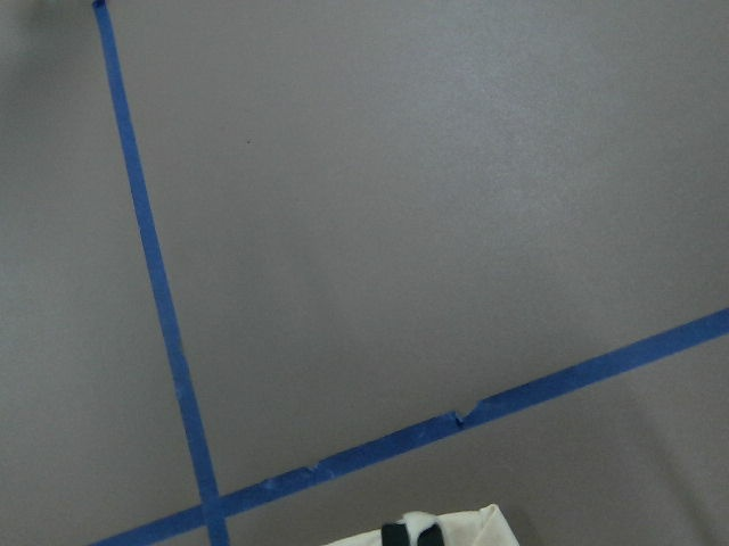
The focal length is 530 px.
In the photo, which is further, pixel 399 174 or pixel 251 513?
pixel 399 174

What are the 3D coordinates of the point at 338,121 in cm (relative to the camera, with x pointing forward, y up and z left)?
(29.9, 8.6, 1.5)

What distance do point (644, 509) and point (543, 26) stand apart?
0.791 feet

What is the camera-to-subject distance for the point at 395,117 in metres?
0.29

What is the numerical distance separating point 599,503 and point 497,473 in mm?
43

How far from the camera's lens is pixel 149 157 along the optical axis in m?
0.33

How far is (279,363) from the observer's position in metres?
0.27

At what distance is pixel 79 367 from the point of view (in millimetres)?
298

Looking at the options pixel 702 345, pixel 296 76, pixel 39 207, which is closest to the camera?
pixel 702 345

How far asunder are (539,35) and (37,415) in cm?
34.9

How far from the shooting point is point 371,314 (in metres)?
0.27

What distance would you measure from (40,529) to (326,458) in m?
0.16

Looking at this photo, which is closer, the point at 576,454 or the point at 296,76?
the point at 576,454

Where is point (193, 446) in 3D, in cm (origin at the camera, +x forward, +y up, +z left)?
(27.0, -9.0, 8.8)

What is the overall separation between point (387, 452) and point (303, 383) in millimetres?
53

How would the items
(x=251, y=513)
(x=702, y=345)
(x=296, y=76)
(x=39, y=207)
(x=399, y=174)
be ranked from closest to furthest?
(x=702, y=345) < (x=251, y=513) < (x=399, y=174) < (x=296, y=76) < (x=39, y=207)

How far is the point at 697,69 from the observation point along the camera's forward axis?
258 mm

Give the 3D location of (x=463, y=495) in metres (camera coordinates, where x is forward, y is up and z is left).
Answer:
(0.233, -0.099, -0.043)

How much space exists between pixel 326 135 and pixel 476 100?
0.278 ft

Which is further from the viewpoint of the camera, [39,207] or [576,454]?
[39,207]

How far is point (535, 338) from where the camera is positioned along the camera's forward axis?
24.4 cm

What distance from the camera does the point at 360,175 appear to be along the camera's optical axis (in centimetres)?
28.7

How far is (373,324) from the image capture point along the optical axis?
264 millimetres
